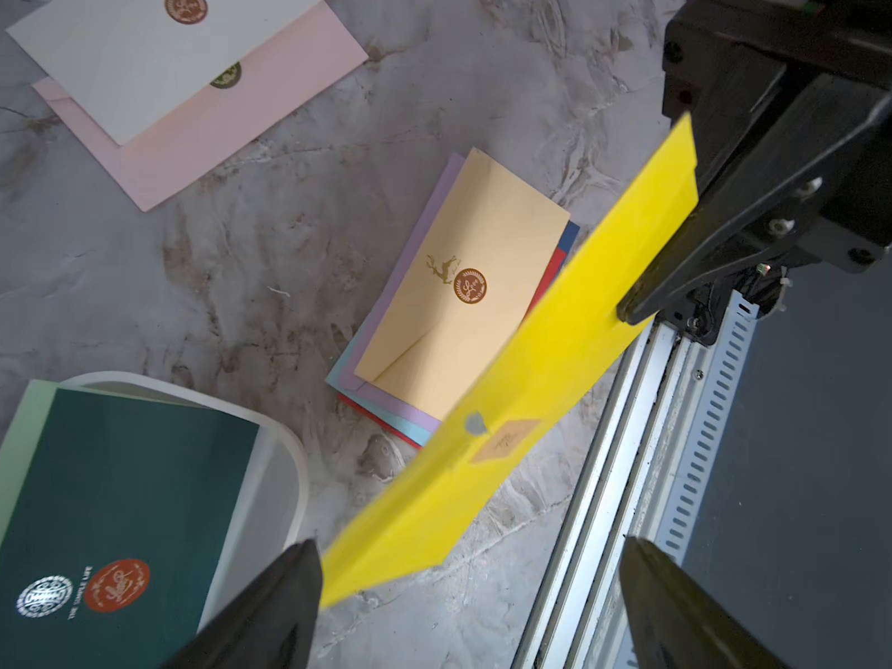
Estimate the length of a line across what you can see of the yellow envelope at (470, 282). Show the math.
True size ≈ 22.2 cm
Opposite edges: (407, 401), (524, 182)
Size in the image = √((524 − 407)² + (401 − 182)²) = 248 px
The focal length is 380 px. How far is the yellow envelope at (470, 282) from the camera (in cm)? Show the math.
Depth = focal length × true size ÷ size in the image = 380 × 22.2 ÷ 248 = 34.0 cm
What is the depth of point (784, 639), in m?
0.398
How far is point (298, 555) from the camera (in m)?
0.087
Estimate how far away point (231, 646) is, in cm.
6.3
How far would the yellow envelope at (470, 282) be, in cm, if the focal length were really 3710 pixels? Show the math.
Depth = focal length × true size ÷ size in the image = 3710 × 22.2 ÷ 248 = 332.1 cm
